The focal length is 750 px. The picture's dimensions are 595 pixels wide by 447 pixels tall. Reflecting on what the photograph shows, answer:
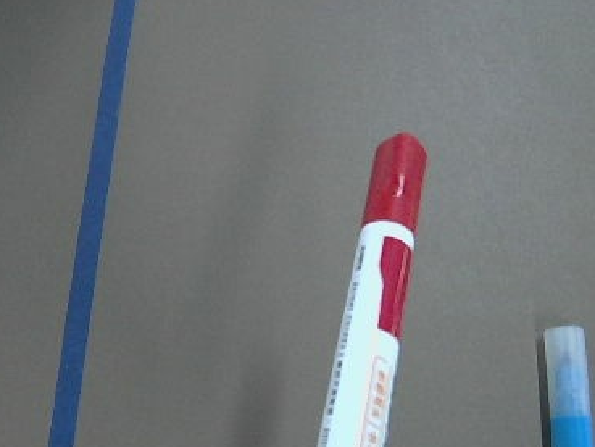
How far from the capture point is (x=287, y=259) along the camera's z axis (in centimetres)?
31.9

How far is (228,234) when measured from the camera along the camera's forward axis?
0.322 metres

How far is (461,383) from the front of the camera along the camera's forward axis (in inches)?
11.88

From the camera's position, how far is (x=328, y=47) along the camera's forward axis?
0.358 metres

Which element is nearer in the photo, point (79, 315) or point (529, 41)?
point (79, 315)

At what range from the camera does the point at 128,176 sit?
330 mm

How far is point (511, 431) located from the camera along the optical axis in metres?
0.295

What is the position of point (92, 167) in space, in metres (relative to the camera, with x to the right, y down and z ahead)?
(-0.091, -0.025, 0.331)

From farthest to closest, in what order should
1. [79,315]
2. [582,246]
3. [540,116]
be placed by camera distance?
[540,116], [582,246], [79,315]

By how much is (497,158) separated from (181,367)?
166 millimetres

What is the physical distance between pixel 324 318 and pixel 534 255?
3.70 inches

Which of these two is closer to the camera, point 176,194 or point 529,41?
point 176,194

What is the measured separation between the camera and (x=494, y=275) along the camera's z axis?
0.320 metres

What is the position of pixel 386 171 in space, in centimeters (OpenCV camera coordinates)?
(2.4, -1.4, 20.9)

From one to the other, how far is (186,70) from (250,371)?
0.473 feet

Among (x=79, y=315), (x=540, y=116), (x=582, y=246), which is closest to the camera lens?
(x=79, y=315)

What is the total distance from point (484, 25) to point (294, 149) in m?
0.111

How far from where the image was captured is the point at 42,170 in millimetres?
330

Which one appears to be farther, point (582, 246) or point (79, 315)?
point (582, 246)

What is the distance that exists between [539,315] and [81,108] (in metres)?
0.220

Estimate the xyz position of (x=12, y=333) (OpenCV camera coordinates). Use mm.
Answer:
(-118, 45, 302)

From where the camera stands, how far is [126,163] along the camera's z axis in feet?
1.091
